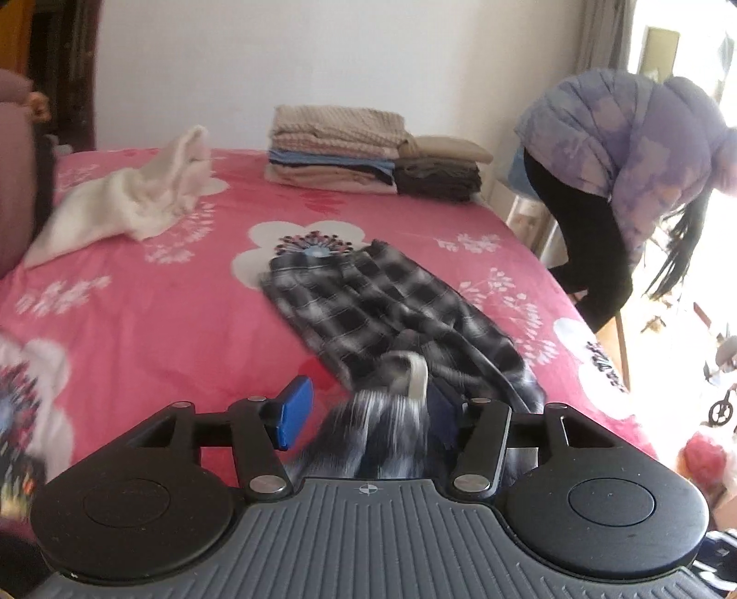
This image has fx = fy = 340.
Need depth of the spot at (355, 506) from the camera. The camera is 5.9 cm from the spot at (355, 506).
the depth at the spot at (457, 122)? 192.1 cm, roughly.
What distance separates the spot at (581, 507) from the camera? About 5.1 cm from the camera.
How far away does the spot at (256, 369) sit from the point where this was shot? The spot at (256, 369) sits about 38.5 cm away.
please estimate depth for the spot at (188, 263) Roughly 50.2 cm from the viewpoint.
